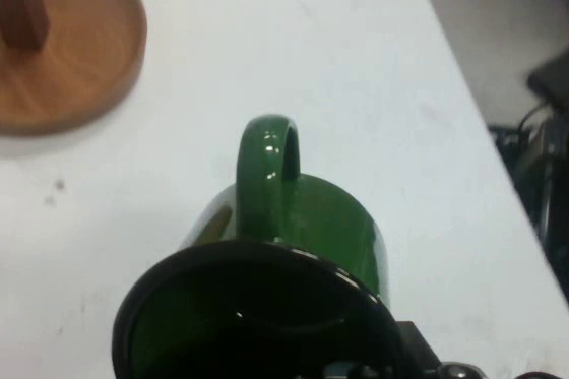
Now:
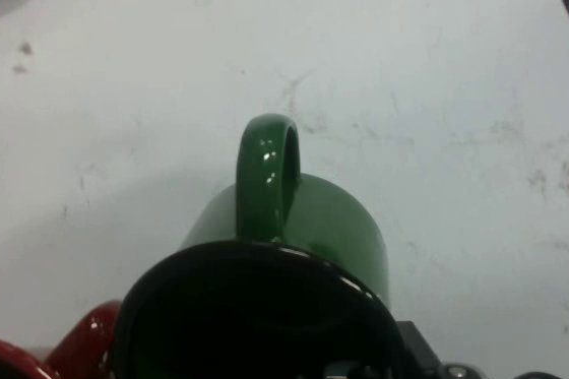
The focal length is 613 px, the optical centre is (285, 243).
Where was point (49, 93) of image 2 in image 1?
[71, 225]
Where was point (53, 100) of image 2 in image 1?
[74, 231]
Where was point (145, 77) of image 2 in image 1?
[161, 225]
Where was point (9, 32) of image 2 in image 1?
[49, 168]
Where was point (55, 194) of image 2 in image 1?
[54, 314]
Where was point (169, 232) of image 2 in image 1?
hidden
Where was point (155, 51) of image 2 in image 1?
[175, 205]
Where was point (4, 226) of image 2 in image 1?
out of view
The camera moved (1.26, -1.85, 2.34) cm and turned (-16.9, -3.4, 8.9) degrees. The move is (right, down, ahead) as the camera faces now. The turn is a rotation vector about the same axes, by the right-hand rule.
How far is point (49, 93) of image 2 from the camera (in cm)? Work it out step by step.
In image 1: (71, 225)
Lens distortion: small
Corrected for the turn = (71, 225) rotated by (16.9, 3.4, -8.9) degrees = (88, 72)
Shift in x = 88 - 49 = 39 px
Pixels from centre = 88 - 285 = -197 px
Depth = (focal length * move right - pixels from centre * move ahead) / shift = (613 * 1.26 - (-197) * 2.34) / 39 = (772.38 - (-460.98)) / 39 = 1233.36 / 39 = 31.6 cm
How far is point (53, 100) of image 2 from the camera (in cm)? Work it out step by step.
In image 1: (74, 231)
Lens distortion: small
Corrected for the turn = (74, 231) rotated by (16.9, 3.4, -8.9) degrees = (92, 78)
Shift in x = 92 - 53 = 39 px
Pixels from centre = 92 - 285 = -193 px
Depth = (focal length * move right - pixels from centre * move ahead) / shift = (613 * 1.26 - (-193) * 2.34) / 39 = (772.38 - (-451.62)) / 39 = 1224 / 39 = 31.4 cm
